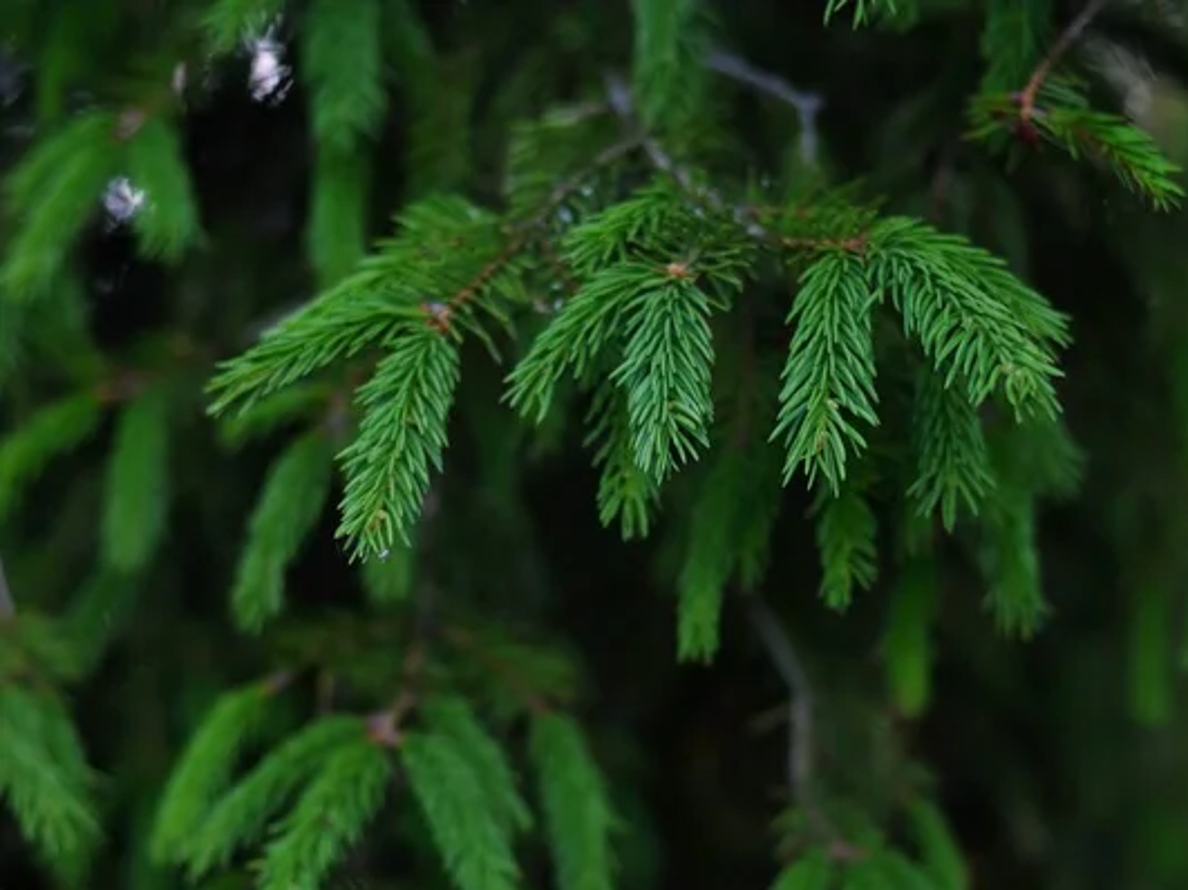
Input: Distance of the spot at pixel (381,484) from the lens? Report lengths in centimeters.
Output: 52.0 cm
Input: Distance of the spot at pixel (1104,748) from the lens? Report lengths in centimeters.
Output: 88.7 cm
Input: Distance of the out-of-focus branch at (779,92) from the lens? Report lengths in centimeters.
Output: 67.7 cm
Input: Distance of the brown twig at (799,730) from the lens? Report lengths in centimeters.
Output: 71.4 cm
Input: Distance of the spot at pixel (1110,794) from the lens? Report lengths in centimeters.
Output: 89.3 cm
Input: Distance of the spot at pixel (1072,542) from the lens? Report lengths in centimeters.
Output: 85.3 cm
